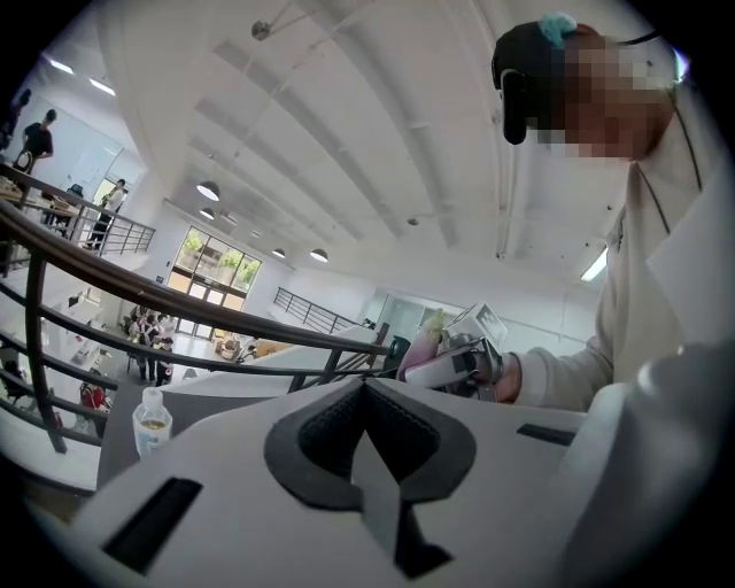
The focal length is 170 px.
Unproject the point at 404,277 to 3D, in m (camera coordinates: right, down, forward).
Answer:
(1.079, -0.476, 4.700)

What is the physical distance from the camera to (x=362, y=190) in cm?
341.8

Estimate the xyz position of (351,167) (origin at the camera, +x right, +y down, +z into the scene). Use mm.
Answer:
(-275, -2567, 3022)

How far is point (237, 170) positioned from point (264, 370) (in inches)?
224.21

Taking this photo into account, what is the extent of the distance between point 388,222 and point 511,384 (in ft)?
15.036

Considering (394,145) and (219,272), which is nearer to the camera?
(394,145)

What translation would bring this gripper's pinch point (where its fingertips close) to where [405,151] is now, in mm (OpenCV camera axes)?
(572, -2127, 1937)

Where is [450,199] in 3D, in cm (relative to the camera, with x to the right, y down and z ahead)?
(157.6, -177.2, 279.3)

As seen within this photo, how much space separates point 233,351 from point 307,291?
385.4 cm

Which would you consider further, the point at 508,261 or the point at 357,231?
the point at 357,231

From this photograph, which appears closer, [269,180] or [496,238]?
[496,238]

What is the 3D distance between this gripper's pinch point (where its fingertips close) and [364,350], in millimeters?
1201

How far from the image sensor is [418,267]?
4.546 meters

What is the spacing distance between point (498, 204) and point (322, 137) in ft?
10.448

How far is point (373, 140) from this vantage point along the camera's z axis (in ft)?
7.435

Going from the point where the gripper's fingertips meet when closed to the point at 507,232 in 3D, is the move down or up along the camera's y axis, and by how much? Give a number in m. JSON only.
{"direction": "up", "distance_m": 1.166}

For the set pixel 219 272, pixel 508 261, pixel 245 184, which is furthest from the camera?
pixel 219 272

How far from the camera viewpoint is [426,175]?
243.0 centimetres

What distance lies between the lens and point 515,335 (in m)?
3.065

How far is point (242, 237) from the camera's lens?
5544 mm

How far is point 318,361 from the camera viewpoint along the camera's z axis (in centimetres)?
267.5

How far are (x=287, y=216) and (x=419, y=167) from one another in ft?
15.649

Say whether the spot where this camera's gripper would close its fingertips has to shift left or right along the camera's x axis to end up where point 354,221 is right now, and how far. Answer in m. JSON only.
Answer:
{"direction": "left", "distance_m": 0.350}

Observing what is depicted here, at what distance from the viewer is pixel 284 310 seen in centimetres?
654.3

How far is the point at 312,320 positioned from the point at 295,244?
12.477 ft

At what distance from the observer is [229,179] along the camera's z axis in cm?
394.2

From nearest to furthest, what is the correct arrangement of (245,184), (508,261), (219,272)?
(508,261)
(245,184)
(219,272)
